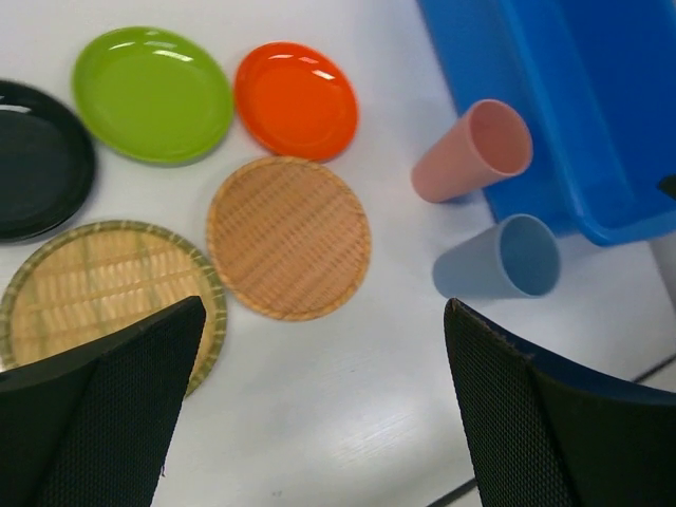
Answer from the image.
Where should a robot be, left or right of the lime green plate at 153,95, to pull it away from the side edge of the picture it's nearest?
[a] left
[b] right
[b]
Sorting detections by x ascending, would the pale blue plastic cup at 512,259 come after or before an object sitting exactly at the image centre?
[a] after
[b] before
[a]
Would a line sliding down from the top of the photo reach the pink cup at 493,127 before the pale blue plastic cup at 512,259?
[a] no
[b] yes
[b]
